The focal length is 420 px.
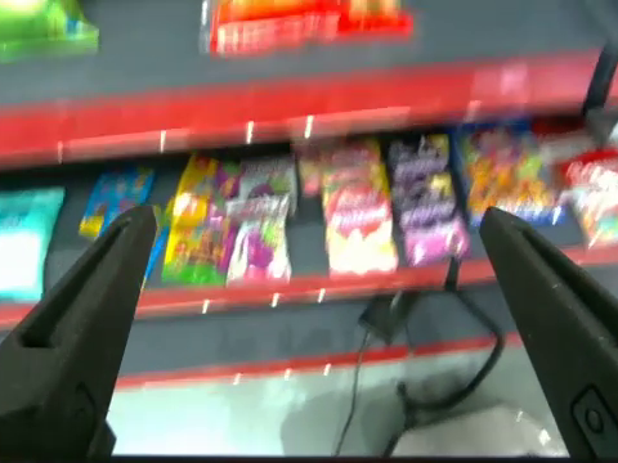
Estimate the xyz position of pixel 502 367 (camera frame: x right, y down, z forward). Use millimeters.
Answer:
(485, 342, 1068)

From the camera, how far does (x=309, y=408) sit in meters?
1.02

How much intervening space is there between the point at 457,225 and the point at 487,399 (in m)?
0.56

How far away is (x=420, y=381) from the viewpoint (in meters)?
1.05

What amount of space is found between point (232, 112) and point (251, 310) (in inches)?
29.50

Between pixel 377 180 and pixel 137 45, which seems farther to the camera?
pixel 377 180

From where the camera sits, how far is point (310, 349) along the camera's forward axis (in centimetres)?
99.6

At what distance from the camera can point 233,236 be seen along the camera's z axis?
2.317 feet

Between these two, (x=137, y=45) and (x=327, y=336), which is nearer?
(x=137, y=45)

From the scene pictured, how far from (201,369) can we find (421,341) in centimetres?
53.4

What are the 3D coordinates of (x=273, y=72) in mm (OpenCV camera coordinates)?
(-29, -129, 343)

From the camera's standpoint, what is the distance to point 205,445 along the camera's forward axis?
3.232ft

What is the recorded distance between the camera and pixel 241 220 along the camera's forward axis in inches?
28.06

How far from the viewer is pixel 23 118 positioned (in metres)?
0.33

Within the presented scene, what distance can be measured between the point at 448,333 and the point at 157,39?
3.036 feet

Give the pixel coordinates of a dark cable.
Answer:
[442,404]

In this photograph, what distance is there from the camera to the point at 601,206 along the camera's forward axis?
0.73 meters

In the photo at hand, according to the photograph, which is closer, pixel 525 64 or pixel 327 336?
pixel 525 64
